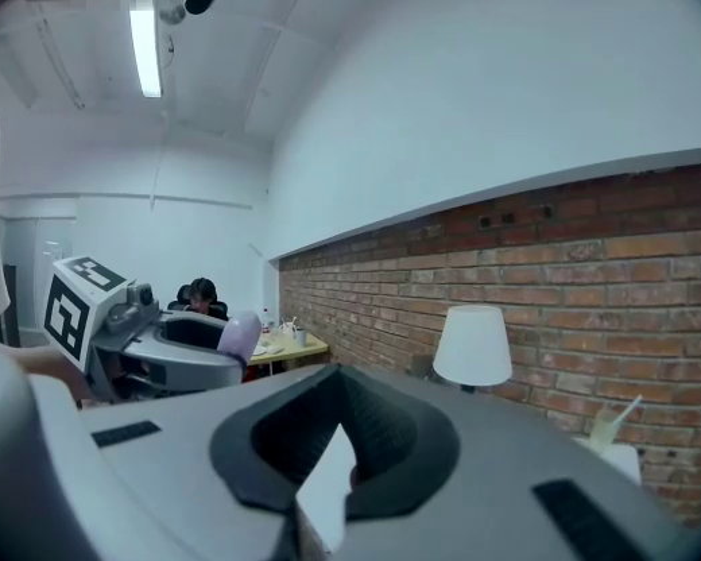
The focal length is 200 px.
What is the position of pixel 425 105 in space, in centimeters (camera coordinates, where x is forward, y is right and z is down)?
(55.3, 26.7, -61.4)

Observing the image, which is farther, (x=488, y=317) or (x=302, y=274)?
(x=302, y=274)

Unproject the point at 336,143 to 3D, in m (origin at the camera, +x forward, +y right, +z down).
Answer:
(1.019, -0.081, -0.780)

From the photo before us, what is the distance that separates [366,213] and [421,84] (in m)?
0.57

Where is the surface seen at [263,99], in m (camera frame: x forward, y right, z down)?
(1.596, -0.928, -1.912)

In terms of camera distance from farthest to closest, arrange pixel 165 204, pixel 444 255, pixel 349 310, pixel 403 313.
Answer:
pixel 165 204 > pixel 349 310 > pixel 403 313 > pixel 444 255

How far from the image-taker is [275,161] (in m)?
2.12

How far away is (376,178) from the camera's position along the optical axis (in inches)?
30.14

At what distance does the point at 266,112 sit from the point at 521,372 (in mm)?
2932

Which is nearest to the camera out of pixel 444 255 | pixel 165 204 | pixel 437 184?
pixel 437 184

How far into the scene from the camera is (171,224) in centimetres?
162.2

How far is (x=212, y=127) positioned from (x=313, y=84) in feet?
4.77

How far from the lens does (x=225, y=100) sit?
4.954 feet

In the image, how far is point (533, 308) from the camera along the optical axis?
455 mm

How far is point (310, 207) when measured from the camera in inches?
49.88

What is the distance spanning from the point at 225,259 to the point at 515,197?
2.36 m

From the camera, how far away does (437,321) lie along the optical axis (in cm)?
71.1

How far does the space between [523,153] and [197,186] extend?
8.595ft

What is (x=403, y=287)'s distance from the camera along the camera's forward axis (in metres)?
0.85

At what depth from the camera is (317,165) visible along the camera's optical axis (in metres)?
1.20

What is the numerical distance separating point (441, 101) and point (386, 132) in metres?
0.26

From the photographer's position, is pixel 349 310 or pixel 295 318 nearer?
pixel 349 310

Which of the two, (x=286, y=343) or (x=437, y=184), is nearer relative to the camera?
(x=437, y=184)
